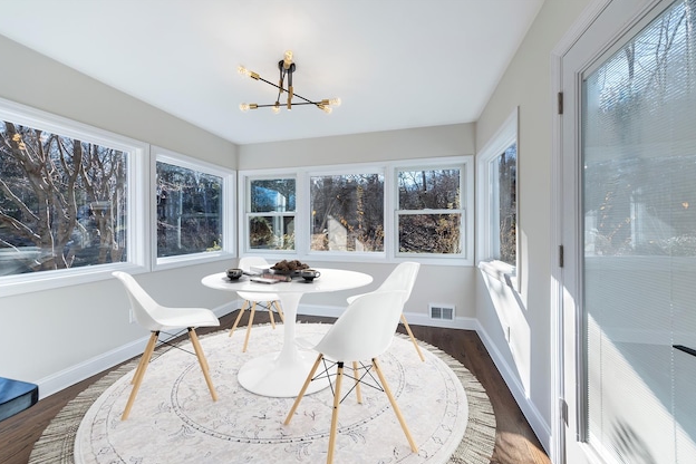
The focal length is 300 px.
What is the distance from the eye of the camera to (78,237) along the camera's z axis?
256 cm

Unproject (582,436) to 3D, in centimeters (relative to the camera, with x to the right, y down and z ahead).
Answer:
(108, 94, 136)

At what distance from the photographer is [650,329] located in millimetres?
1008

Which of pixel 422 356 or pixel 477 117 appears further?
pixel 477 117

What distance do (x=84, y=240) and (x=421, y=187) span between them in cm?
352

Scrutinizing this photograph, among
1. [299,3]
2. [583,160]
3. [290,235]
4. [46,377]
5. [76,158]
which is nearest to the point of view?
[583,160]

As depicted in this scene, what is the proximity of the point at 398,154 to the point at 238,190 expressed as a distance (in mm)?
2419

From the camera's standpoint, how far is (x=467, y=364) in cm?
257

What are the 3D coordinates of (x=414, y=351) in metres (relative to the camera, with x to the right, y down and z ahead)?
(0.62, 1.12, 2.76)

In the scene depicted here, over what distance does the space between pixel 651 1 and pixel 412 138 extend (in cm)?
277

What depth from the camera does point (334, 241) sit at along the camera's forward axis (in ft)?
13.6

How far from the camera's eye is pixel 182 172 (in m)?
3.62

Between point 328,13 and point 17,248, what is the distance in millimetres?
2735

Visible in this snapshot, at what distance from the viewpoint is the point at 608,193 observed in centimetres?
121

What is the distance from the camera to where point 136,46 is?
2.07m

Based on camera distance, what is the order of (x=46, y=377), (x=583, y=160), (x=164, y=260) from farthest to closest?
(x=164, y=260)
(x=46, y=377)
(x=583, y=160)

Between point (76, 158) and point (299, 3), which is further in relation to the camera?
point (76, 158)

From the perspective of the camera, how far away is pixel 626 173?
112cm

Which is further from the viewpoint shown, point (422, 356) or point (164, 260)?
point (164, 260)

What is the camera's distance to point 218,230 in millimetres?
4226

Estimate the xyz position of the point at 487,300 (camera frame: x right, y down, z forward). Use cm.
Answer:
(140, 68, 296)

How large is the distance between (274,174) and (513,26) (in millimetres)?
3280

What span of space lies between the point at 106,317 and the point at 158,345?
55cm
